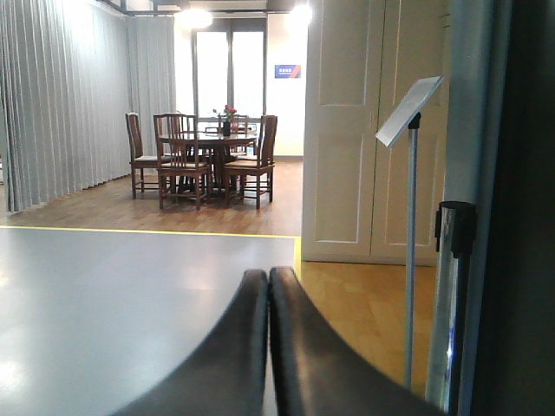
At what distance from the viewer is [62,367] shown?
71.08 inches

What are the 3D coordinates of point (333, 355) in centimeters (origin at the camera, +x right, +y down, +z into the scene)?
(1.1, 2.9, 7.4)

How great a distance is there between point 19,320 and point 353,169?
2105 millimetres

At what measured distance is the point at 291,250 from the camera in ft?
10.404

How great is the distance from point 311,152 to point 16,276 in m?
2.087

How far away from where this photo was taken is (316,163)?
2856mm

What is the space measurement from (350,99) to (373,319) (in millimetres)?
1357

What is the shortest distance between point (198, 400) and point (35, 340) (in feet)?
7.604

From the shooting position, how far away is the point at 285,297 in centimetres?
9.8

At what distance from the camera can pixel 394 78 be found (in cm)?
267.9

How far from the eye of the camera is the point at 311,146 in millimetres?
2826

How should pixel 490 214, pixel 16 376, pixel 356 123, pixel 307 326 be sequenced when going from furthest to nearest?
pixel 356 123, pixel 16 376, pixel 490 214, pixel 307 326

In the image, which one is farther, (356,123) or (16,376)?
(356,123)

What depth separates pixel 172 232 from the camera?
12.108 feet

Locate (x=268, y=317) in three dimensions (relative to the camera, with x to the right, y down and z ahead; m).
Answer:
(0.000, 0.029, 0.095)

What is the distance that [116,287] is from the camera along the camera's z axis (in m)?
2.585

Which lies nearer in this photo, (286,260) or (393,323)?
(393,323)
